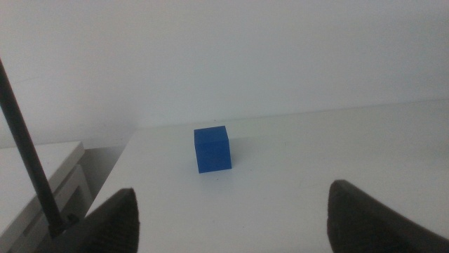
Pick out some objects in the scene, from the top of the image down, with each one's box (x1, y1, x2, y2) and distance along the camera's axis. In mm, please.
1. black pole: [0, 59, 65, 238]; 398 mm
2. blue cube: [194, 126, 232, 174]; 467 mm
3. white drawer cabinet: [0, 142, 93, 253]; 439 mm

